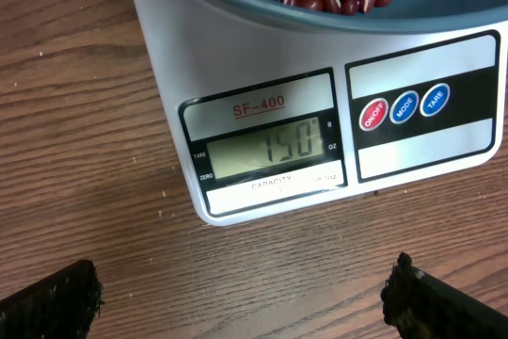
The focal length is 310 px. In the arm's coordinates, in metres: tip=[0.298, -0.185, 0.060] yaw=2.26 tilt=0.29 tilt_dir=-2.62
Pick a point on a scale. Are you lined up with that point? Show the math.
Scale: at (318, 118)
Where the gripper would land: (241, 221)
Gap right in the picture ≈ 0.034 m
Gap up in the picture ≈ 0.050 m
Picture right, in the arm's axes = (cos(yaw), sin(yaw)) = (cos(2.26), sin(2.26)) = (-0.636, 0.772)
Picture up, in the arm's axes = (-sin(yaw), cos(yaw)) = (-0.772, -0.636)
Move = gap right × picture right + gap up × picture up = 0.034 × (-0.636, 0.772) + 0.050 × (-0.772, -0.636) = (-0.060, -0.006) m
New position = tip + move = (0.298, -0.185) + (-0.060, -0.006) = (0.238, -0.191) m
Distance to move = √((-0.060)² + (-0.006)²) = 0.060 m
Lined up (within 0.02 m)? 0.060 ≥ 0.02, so no
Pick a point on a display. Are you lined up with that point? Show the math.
Display: at (284, 144)
Where the gripper would land: (241, 221)
Gap right in the picture ≈ 0.018 m
Gap up in the picture ≈ 0.038 m
Picture right, in the arm's axes = (cos(yaw), sin(yaw)) = (cos(2.26), sin(2.26)) = (-0.636, 0.772)
Picture up, in the arm's axes = (-sin(yaw), cos(yaw)) = (-0.772, -0.636)
Move = gap right × picture right + gap up × picture up = 0.018 × (-0.636, 0.772) + 0.038 × (-0.772, -0.636) = (-0.041, -0.010) m
New position = tip + move = (0.298, -0.185) + (-0.041, -0.010) = (0.257, -0.195) m
Distance to move = √((-0.041)² + (-0.010)²) = 0.042 m
Lined up (within 0.02 m)? 0.042 ≥ 0.02, so no
